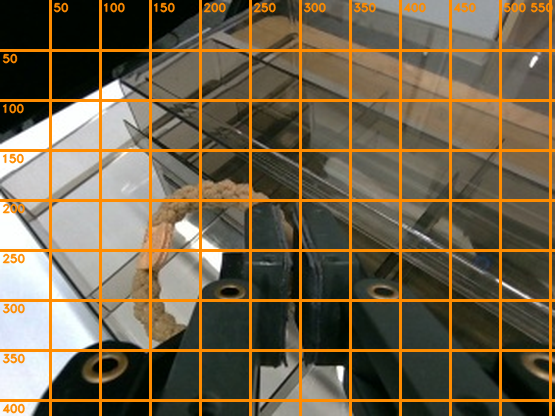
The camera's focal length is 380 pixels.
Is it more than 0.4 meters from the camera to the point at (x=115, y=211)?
no
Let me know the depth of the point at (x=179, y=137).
approx. 0.192 meters
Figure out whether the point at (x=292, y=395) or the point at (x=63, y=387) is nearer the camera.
the point at (x=63, y=387)
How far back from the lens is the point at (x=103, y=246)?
approx. 0.251 meters
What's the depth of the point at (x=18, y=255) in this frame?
approx. 0.249 meters
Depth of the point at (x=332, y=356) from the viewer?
approx. 0.081 meters
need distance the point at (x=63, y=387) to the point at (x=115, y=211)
approx. 0.238 meters
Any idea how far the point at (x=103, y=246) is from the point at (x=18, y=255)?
approx. 0.060 meters
